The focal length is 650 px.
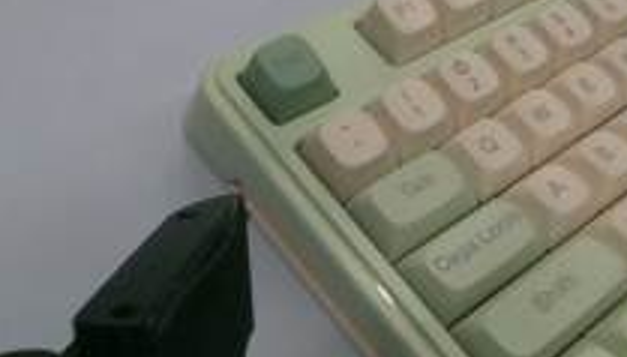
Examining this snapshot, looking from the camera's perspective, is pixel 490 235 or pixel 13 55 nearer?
pixel 490 235

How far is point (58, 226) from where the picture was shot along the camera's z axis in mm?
182

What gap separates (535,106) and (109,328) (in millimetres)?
128

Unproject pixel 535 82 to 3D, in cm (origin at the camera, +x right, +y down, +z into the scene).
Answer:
(6.1, -2.6, 17.2)

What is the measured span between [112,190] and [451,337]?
10.5 centimetres

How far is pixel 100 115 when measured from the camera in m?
0.21

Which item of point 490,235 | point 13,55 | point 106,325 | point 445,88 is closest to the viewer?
point 106,325

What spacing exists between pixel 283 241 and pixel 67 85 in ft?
0.31

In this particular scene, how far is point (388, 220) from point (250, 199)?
48 millimetres

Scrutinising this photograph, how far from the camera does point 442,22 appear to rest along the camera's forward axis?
0.597 feet

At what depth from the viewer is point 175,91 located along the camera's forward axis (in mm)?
212

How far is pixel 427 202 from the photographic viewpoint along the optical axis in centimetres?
14.6

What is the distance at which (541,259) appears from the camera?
143 mm

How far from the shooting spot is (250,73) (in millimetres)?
167

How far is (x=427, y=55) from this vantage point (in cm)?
18.0

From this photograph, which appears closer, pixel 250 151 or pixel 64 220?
pixel 250 151

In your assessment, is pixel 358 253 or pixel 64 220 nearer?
pixel 358 253

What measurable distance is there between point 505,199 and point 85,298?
10.6cm

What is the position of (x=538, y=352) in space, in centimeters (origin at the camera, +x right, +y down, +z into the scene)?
(4.6, 3.5, 12.7)

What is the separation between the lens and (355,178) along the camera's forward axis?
0.15m

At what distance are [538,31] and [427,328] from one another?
0.310ft

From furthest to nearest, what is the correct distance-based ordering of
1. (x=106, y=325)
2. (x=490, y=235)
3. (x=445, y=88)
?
(x=445, y=88) > (x=490, y=235) > (x=106, y=325)

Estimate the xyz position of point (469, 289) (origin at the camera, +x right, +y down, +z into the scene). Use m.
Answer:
(0.033, 0.024, 0.136)
